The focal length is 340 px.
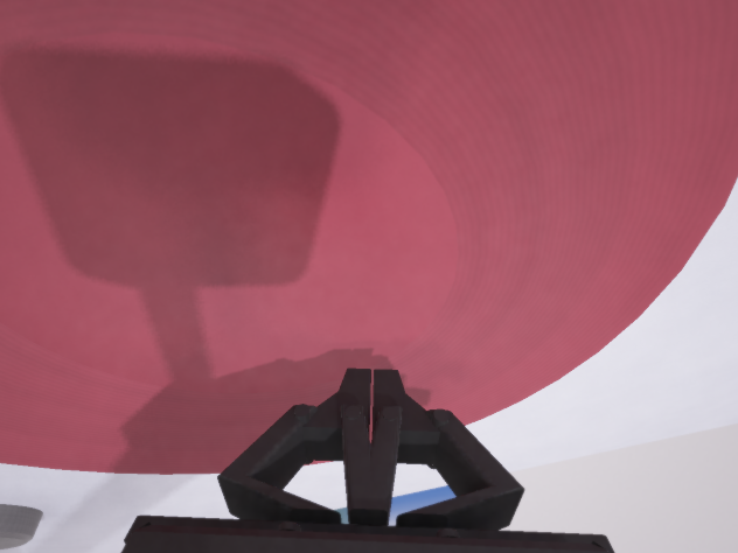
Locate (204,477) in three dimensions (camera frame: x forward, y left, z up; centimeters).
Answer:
(27.3, 13.1, -16.1)

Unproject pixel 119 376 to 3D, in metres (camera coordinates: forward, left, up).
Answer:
(0.136, 0.099, -0.040)

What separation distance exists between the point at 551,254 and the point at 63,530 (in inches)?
20.94

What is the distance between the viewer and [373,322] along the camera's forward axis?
129 millimetres

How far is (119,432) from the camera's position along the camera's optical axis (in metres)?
0.151

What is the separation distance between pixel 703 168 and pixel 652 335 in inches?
5.55

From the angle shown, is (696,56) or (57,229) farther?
(57,229)

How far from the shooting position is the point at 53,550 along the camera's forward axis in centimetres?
44.4

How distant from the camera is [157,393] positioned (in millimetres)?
148

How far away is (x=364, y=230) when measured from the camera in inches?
3.72

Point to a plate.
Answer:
(333,204)

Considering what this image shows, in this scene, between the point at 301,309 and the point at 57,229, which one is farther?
the point at 301,309

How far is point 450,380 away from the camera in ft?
0.502

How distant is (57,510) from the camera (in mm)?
297

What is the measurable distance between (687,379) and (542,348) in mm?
186

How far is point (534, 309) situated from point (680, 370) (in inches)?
6.97

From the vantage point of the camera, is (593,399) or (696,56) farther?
(593,399)

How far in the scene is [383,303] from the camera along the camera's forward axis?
12.1 centimetres
